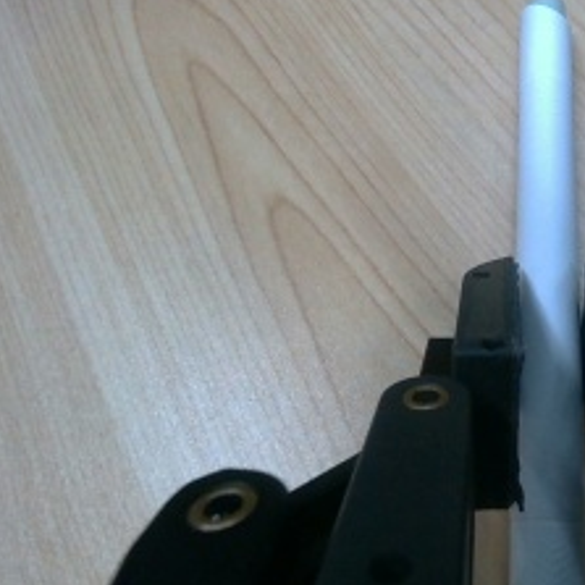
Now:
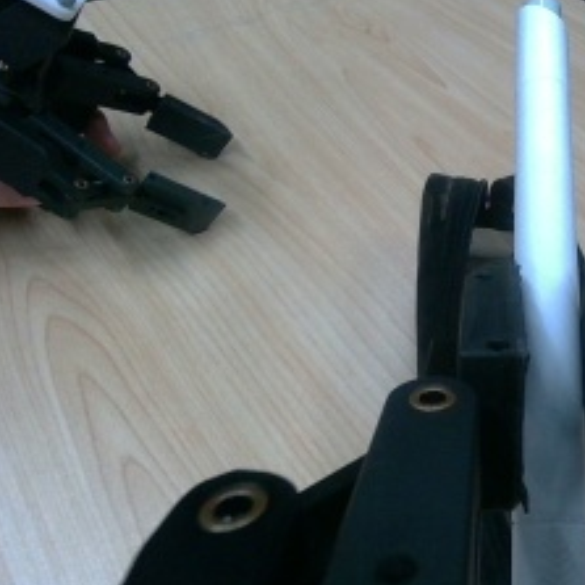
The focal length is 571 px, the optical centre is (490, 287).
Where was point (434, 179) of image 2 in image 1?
out of view
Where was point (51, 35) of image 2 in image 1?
moved
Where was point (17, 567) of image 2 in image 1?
[104, 363]
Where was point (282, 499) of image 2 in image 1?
on the gripper
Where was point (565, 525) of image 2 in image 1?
moved
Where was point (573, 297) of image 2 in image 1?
moved
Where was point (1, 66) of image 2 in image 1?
moved
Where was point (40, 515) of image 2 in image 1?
[137, 279]
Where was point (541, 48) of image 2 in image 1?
moved
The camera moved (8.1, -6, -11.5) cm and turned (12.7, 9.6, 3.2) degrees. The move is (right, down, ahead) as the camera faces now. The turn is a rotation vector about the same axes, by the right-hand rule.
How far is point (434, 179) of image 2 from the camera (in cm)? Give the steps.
In image 1: out of view, so can't triangulate
Depth by eye: about 26.7 cm
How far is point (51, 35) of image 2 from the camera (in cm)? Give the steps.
In image 1: it moved, so can't triangulate
Depth by eye: about 23.1 cm
